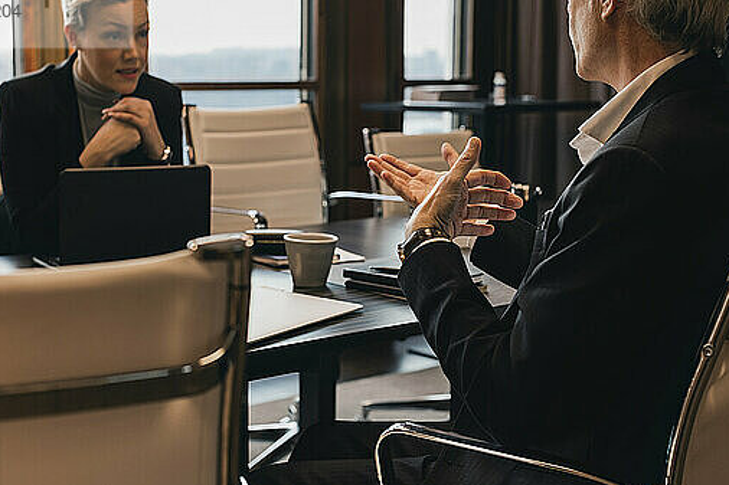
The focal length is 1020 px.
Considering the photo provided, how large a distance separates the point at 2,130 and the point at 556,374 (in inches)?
55.8

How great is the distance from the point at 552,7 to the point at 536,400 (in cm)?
421

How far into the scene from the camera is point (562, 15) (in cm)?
508

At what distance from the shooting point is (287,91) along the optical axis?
4.64m

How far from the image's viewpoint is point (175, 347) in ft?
2.85

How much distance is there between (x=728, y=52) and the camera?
15.4ft

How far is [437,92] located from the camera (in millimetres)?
4451

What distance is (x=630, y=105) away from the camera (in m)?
1.38

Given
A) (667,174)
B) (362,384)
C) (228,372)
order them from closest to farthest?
(228,372) → (667,174) → (362,384)

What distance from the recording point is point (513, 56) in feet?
17.4

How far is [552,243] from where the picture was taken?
4.01 feet

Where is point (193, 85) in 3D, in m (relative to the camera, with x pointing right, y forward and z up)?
(-0.72, 4.29, 0.66)

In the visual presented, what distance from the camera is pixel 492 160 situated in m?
4.33

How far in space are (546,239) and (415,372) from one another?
272cm

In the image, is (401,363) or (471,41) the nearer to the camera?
(401,363)

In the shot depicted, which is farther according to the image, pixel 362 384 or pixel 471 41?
pixel 471 41

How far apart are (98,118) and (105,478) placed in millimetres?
1751

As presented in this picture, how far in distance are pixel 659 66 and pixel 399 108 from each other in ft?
10.4

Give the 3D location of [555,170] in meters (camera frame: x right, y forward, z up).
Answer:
(0.96, 5.17, 0.36)

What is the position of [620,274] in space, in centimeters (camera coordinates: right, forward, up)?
(29, 115, -4)

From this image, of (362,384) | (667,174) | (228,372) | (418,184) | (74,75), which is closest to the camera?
(228,372)

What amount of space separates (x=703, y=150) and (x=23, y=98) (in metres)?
1.70

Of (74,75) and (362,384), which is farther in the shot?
(362,384)
